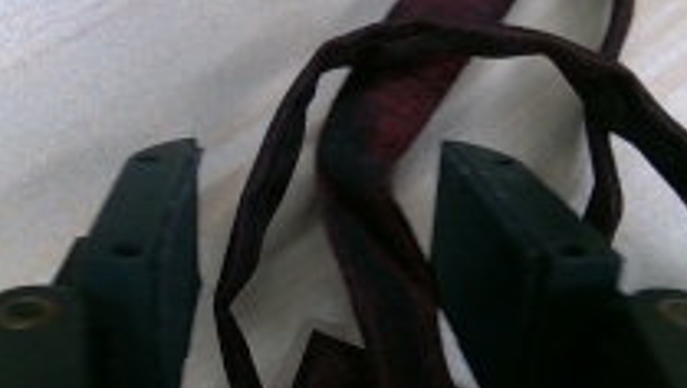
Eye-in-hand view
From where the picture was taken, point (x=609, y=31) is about 12.0 cm away.
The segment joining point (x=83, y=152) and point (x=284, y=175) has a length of 3.4 cm.
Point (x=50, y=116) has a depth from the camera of 11.6 cm.
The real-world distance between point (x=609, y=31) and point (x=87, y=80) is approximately 8.6 cm.
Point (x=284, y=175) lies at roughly 11.8 cm from the camera.
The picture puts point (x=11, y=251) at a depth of 11.6 cm.
